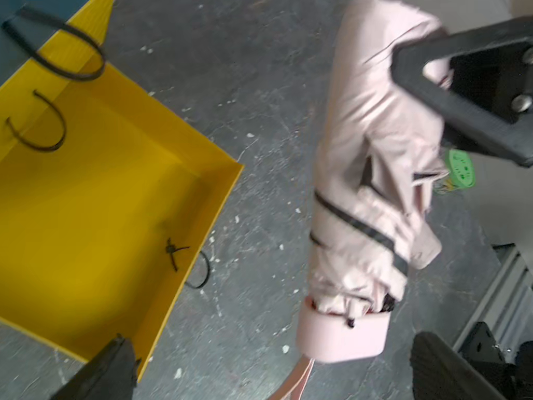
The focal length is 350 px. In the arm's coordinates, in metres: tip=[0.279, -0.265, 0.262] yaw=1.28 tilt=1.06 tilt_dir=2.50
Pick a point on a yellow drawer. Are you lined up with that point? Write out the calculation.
Yellow drawer: pixel (38, 234)
Spot straight below the gripper: (116, 360)
Gap right in the picture ≈ -0.077 m
Gap up in the picture ≈ 0.083 m
Picture right, in the arm's axes = (cos(yaw), sin(yaw)) = (cos(1.28), sin(1.28)) = (0.287, 0.958)
Picture up, in the arm's axes = (-sin(yaw), cos(yaw)) = (-0.958, 0.287)
Move = gap right × picture right + gap up × picture up = -0.077 × (0.287, 0.958) + 0.083 × (-0.958, 0.287) = (-0.102, -0.050) m
Goal = tip + move = (0.279, -0.265) + (-0.102, -0.050) = (0.177, -0.315) m
Length of the move = √((-0.102)² + (-0.050)²) = 0.114 m
Lined up (within 0.02 m)? 0.114 ≥ 0.02, so no
